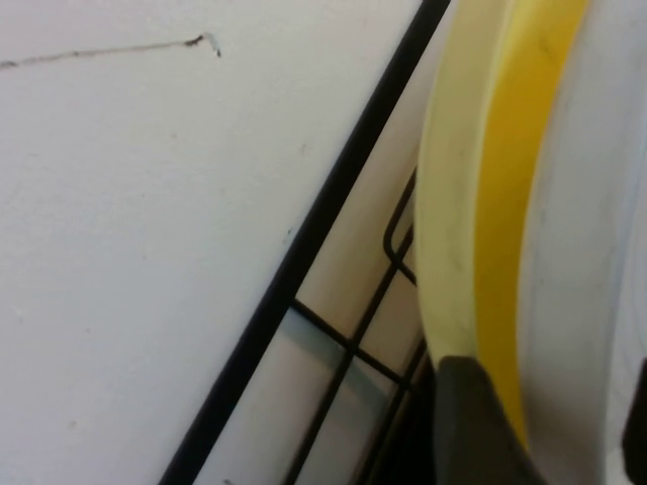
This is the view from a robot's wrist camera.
Tell me how far into the scene point (467, 402) sits, measured from the camera.
(A) 1.8 inches
(B) 3.7 inches
(C) 0.9 inches
-> B
Give the depth of point (503, 461) relative to the camera.
(A) 1.6 inches
(B) 3.1 inches
-> B
What's the distance from my viewpoint to point (454, 403)?
(A) 2.6 inches
(B) 1.2 inches
(C) 3.7 inches
(D) 1.8 inches
-> C
Which is closest to the camera between point (472, 370) and point (449, 441)?
(A) point (449, 441)
(B) point (472, 370)
-> A
